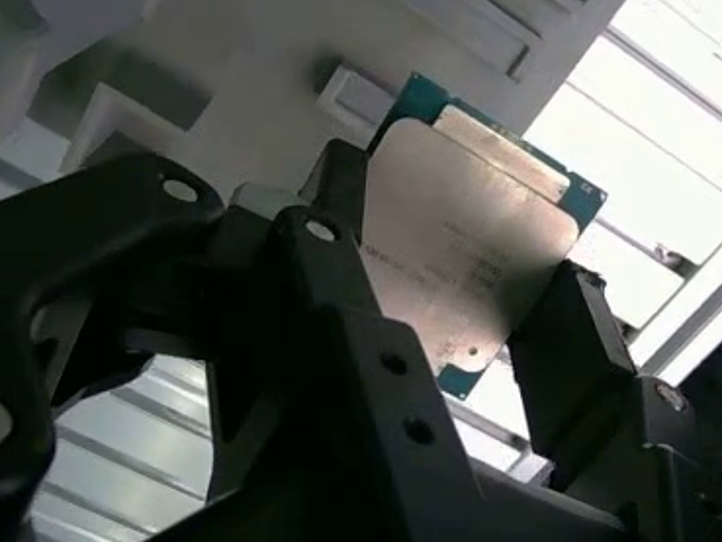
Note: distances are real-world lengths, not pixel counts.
The distance of pixel x=130, y=441 from pixel x=447, y=531 is about 35 centimeters.
Pixel x=175, y=484 and pixel x=149, y=317 are 33 centimeters apart.
The actual distance between pixel x=472, y=77 and pixel x=364, y=331 is close to 22 centimeters.
Between pixel x=472, y=77 and pixel x=364, y=331, the object deeper in the scene is pixel x=472, y=77.
The nearer to the camera, of pixel x=282, y=519 and pixel x=175, y=484, is pixel x=282, y=519.
The distance from the camera to pixel x=130, y=441 is 39 centimeters.
Pixel x=447, y=531 appears at a camera distance of 7 centimeters.
